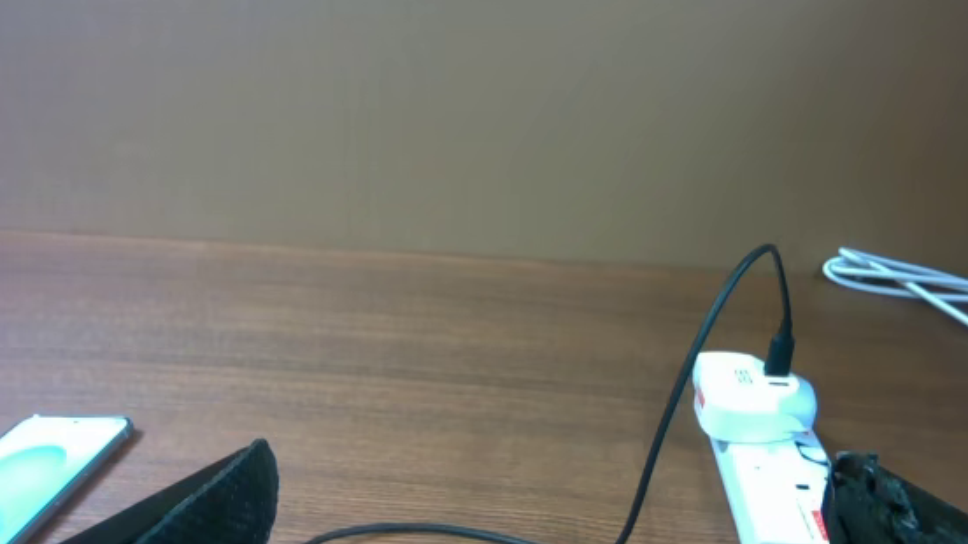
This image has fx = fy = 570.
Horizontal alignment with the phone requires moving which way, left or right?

Left.

